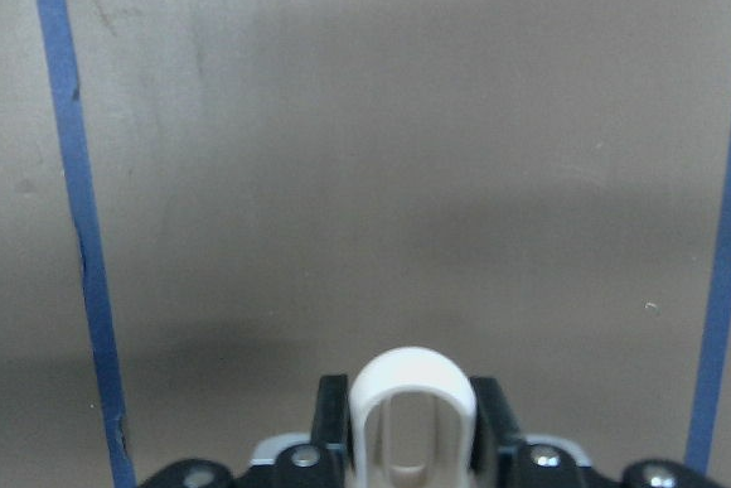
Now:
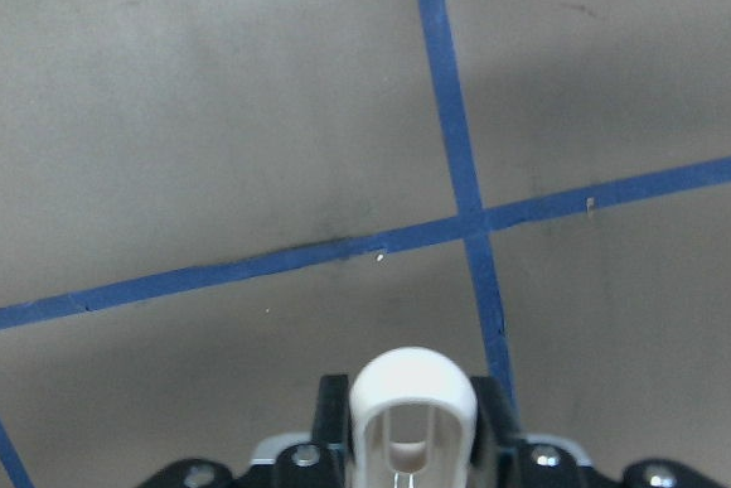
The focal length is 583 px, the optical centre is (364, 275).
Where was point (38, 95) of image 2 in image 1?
out of view
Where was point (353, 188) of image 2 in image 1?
out of view
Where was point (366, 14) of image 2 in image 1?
out of view
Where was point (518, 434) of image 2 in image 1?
on the gripper
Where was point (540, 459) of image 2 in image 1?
on the gripper
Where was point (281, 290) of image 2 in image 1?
out of view
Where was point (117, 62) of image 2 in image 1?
out of view
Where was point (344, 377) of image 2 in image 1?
on the gripper
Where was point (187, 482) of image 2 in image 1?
on the gripper
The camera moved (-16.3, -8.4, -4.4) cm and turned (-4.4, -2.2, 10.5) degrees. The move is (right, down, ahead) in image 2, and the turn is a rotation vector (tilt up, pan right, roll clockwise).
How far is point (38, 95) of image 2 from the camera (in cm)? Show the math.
In image 1: out of view, so can't triangulate
Estimated depth ≈ 22.0 cm
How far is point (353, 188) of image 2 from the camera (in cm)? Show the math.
In image 1: out of view, so can't triangulate
Estimated depth ≈ 22.8 cm
